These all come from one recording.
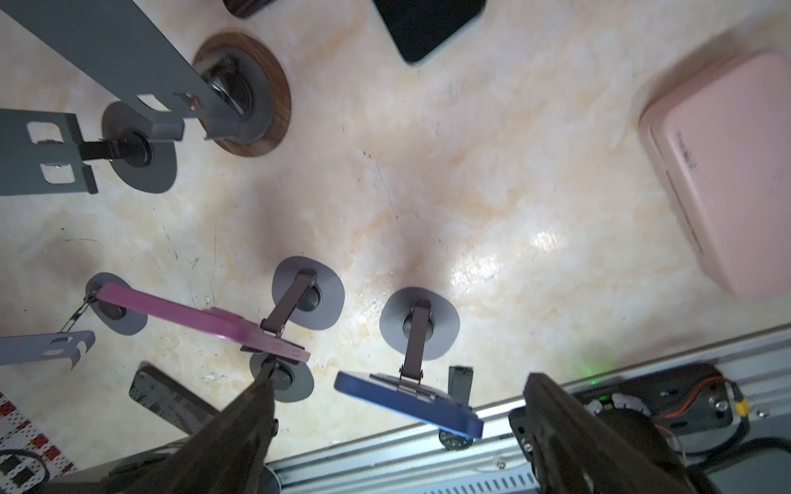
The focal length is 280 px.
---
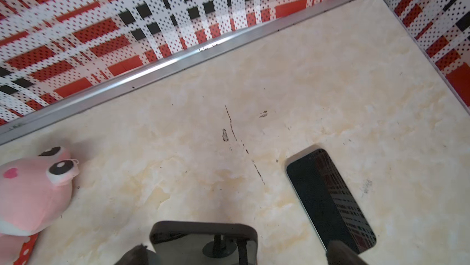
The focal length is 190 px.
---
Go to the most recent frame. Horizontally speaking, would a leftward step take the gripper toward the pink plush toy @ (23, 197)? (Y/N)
Y
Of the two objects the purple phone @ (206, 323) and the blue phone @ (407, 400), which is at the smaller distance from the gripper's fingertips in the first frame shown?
the blue phone
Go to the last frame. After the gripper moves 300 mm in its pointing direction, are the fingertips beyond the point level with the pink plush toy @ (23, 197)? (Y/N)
Y
